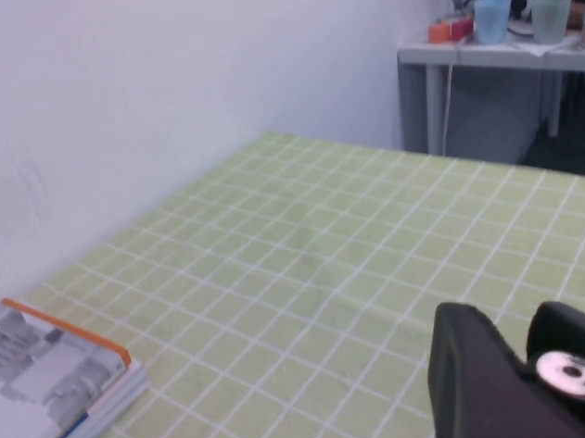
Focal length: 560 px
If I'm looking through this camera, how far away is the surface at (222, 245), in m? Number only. 0.712
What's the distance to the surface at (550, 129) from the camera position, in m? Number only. 2.133
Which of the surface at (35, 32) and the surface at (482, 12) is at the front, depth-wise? surface at (35, 32)
